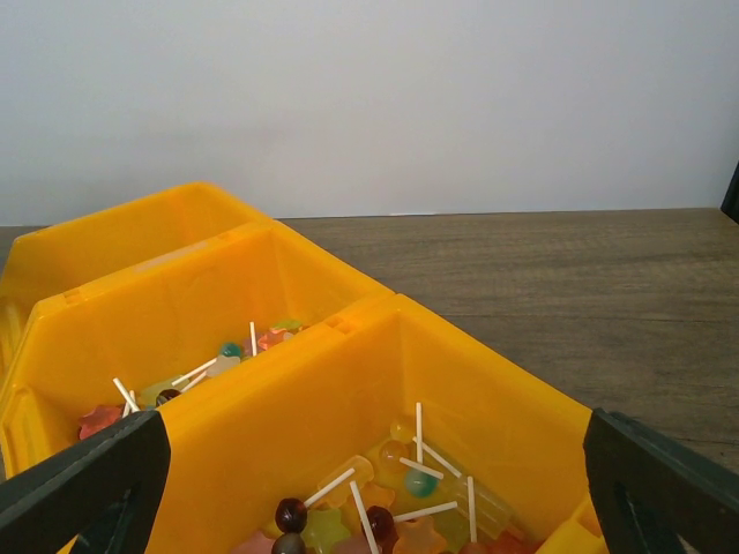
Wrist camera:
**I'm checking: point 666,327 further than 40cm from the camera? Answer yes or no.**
No

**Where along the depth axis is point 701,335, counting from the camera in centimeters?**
Approx. 28.2cm

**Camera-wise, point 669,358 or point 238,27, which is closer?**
Point 669,358

